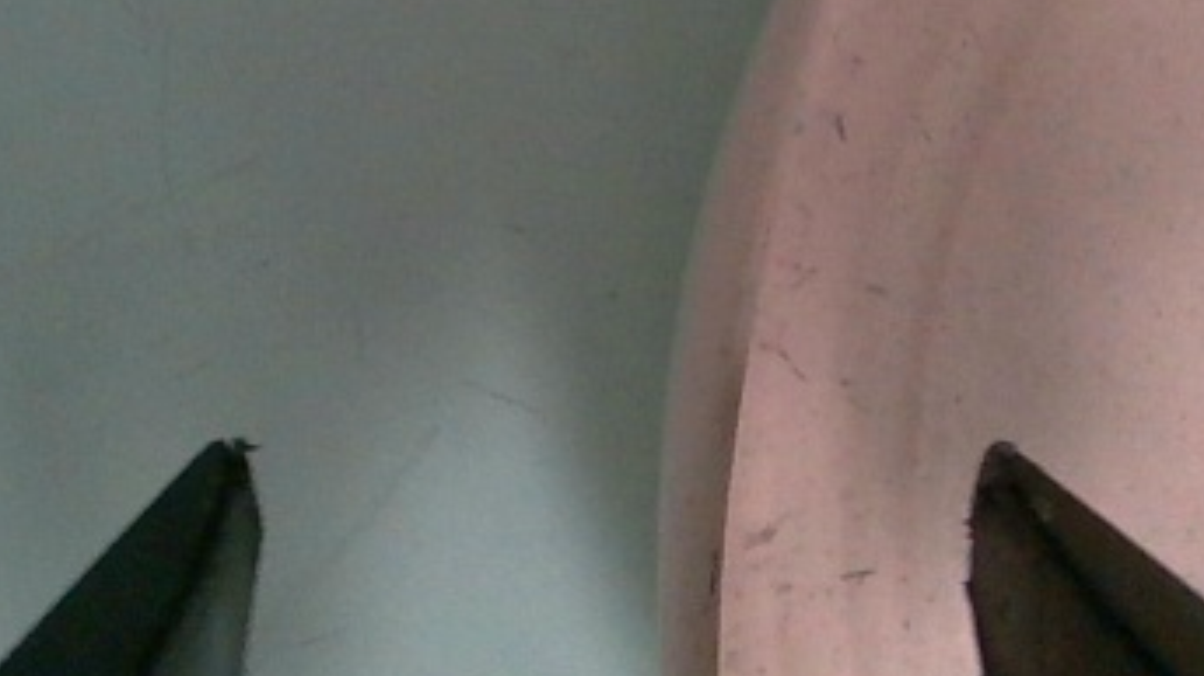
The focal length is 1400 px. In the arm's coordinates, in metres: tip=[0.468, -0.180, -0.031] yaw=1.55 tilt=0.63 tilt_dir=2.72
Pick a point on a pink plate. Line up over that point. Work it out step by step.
Pink plate: pixel (1153, 141)
Where the gripper would land: (442, 395)
Error right in the picture ≈ 0.071 m
Error up in the picture ≈ 0.026 m
Picture right, in the arm's axes = (cos(yaw), sin(yaw)) = (cos(1.55), sin(1.55)) = (0.021, 1.000)
Picture up, in the arm's axes = (-sin(yaw), cos(yaw)) = (-1.000, 0.021)
Move = error right * picture right + error up * picture up = 0.071 * (0.021, 1.000) + 0.026 * (-1.000, 0.021) = (-0.025, 0.072) m
Target = tip + move = (0.468, -0.180) + (-0.025, 0.072) = (0.443, -0.108) m
Distance to move = sqrt((-0.025)^2 + 0.072^2) = 0.076 m
Lined up already (within 0.02 m)? 0.076 >= 0.02, so no
